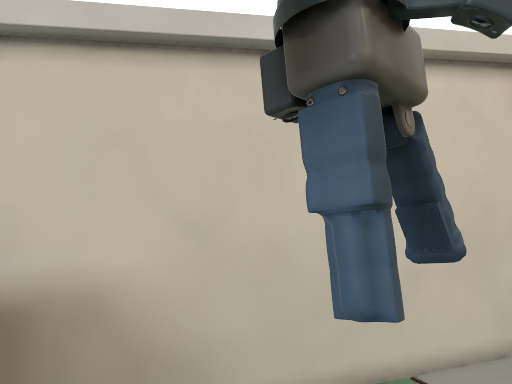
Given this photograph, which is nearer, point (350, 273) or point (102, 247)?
point (350, 273)

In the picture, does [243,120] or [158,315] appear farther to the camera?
[243,120]

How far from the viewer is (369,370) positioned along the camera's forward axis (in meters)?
0.766

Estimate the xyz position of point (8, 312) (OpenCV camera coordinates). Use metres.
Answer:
(-0.377, 0.183, 0.624)

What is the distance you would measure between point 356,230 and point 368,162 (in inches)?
1.23

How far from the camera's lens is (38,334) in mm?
630

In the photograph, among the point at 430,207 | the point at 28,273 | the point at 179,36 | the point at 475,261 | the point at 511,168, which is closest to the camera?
the point at 430,207

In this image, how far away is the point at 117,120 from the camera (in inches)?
27.92

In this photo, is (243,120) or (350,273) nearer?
(350,273)

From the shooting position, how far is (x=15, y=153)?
0.659 meters

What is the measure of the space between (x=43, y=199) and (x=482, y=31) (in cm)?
65.2

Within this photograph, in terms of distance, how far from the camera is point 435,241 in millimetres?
263

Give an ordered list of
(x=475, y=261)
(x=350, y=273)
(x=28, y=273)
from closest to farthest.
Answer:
(x=350, y=273), (x=28, y=273), (x=475, y=261)

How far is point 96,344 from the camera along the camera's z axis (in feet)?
2.131

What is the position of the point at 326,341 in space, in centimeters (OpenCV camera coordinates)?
(12.9, 27.4, 75.2)

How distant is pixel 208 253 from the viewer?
0.718 m

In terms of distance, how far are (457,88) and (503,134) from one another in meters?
0.152

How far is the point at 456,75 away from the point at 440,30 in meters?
0.110

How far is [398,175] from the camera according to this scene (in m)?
0.260

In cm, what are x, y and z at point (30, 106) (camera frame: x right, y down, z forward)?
(-37.1, -14.1, 67.5)

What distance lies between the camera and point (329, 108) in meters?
0.193

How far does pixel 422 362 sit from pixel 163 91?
712 mm

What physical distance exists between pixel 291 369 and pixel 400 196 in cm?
55.7
